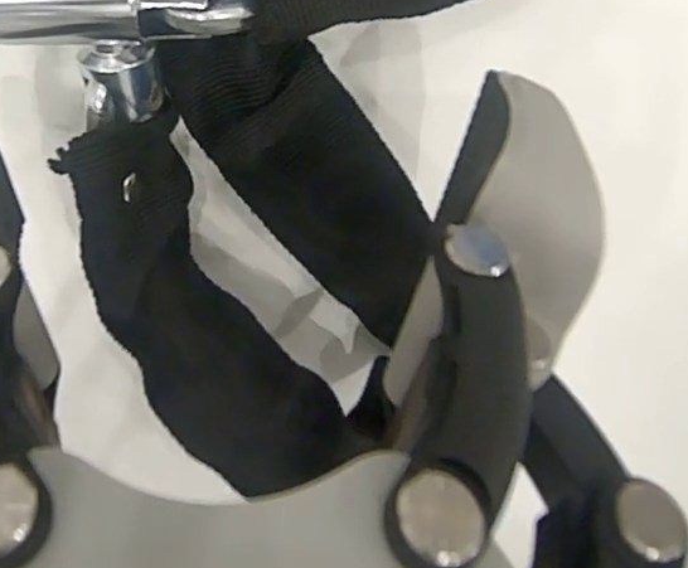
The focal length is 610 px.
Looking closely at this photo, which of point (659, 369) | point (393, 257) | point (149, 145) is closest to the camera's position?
point (149, 145)

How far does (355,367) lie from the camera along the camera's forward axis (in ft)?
0.605

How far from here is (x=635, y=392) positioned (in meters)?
0.215

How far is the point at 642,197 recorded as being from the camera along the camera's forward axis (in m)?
0.183

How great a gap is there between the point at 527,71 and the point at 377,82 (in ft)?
0.127

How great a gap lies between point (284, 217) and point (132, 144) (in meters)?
0.037

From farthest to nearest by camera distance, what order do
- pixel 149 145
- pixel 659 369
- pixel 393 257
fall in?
pixel 659 369 > pixel 393 257 > pixel 149 145

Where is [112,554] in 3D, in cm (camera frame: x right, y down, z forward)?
(-2.2, 2.6, 6.2)

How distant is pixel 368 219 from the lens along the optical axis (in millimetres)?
135

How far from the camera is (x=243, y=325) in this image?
142mm

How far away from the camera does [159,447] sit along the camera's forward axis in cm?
18.2

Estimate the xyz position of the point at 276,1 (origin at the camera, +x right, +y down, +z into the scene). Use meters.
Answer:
(-0.009, -0.048, 0.098)

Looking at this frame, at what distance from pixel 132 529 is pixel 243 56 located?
0.083 meters

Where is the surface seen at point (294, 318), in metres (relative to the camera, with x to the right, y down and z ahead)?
(-0.012, 0.008, 0.172)

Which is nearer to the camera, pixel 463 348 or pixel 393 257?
pixel 463 348

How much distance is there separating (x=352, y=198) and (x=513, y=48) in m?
0.061

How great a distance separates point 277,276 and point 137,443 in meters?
0.064

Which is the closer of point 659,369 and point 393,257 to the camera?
point 393,257

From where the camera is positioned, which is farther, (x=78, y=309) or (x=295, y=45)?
(x=78, y=309)

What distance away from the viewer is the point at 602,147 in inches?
6.79

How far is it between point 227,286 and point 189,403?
0.116 ft

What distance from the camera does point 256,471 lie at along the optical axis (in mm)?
146

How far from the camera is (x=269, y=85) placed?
4.63 inches
